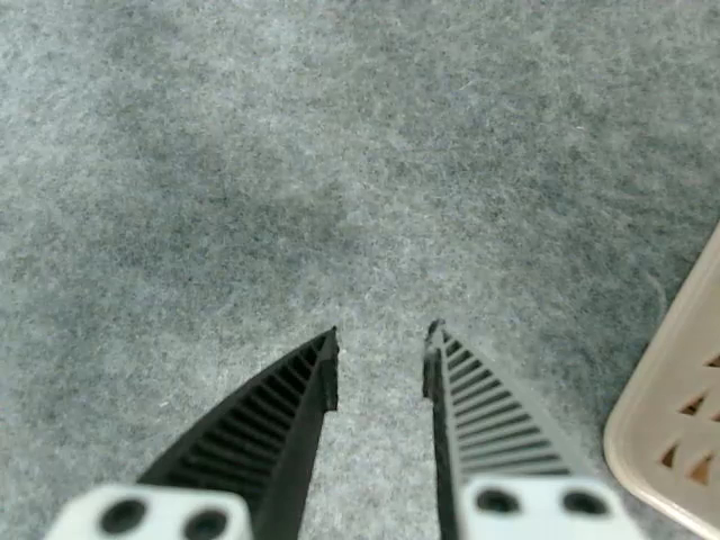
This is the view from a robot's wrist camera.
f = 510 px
| the spot at pixel (78, 442) camera distance | 17.4 cm |
| nearest to cam (the spot at pixel (261, 412)|the spot at pixel (102, 387)) | the spot at pixel (261, 412) |
| the spot at pixel (396, 185) distance to camera | 18.0 cm |
| range to the spot at pixel (91, 466) | 17.3 cm |
| d(the spot at pixel (78, 442), the spot at pixel (396, 185)) | 14.1 cm |
| depth of the spot at pixel (309, 510) | 16.6 cm |
